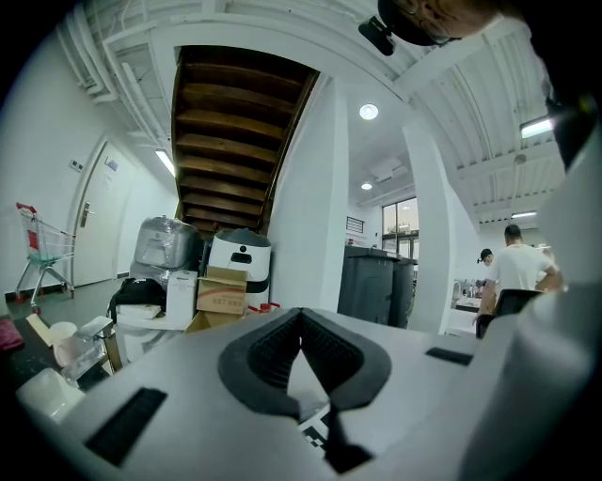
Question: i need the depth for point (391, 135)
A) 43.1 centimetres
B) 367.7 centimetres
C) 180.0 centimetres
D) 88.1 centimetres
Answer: B)

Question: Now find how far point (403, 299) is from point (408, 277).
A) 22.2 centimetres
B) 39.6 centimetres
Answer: A)

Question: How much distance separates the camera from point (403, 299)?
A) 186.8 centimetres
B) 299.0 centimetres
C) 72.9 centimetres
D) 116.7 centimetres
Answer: D)

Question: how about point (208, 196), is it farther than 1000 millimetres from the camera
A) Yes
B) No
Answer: A)

